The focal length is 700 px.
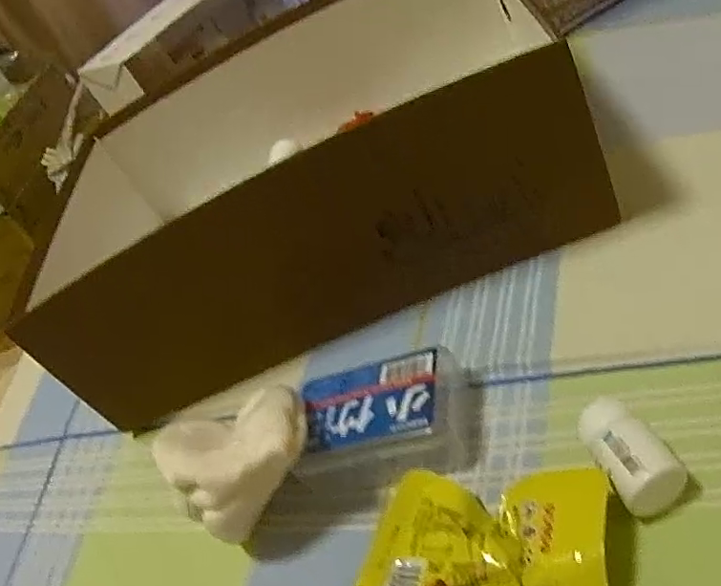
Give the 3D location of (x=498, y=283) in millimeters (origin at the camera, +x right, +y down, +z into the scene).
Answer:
(74, -6, 385)

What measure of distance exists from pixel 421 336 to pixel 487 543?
14.5 cm

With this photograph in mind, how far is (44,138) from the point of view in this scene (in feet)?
4.314

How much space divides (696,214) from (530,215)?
91 mm

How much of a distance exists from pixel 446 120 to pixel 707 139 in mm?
179

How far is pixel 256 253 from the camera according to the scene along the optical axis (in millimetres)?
368

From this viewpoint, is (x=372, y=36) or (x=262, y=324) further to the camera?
(x=372, y=36)

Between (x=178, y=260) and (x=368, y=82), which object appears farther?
(x=368, y=82)

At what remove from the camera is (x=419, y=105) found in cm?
32.1

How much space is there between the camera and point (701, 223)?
348mm

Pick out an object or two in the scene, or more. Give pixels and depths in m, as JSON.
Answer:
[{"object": "blue flat case", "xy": [382, 410], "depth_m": 0.322}, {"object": "crumpled white cloth", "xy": [231, 468], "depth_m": 0.302}, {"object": "yellow pouch", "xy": [483, 571], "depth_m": 0.255}, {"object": "small white bottle", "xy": [629, 459], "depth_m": 0.249}, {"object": "brown open box", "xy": [308, 245], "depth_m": 0.368}]

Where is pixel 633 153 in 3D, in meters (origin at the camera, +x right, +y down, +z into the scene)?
(0.162, -0.091, 0.411)

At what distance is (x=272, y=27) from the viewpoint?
52.7cm

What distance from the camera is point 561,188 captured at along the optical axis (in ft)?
1.170

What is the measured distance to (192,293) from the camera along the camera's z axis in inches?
15.04

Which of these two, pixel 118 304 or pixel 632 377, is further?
pixel 118 304

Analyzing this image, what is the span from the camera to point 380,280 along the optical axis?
0.389 meters

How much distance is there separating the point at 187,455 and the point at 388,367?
0.104m
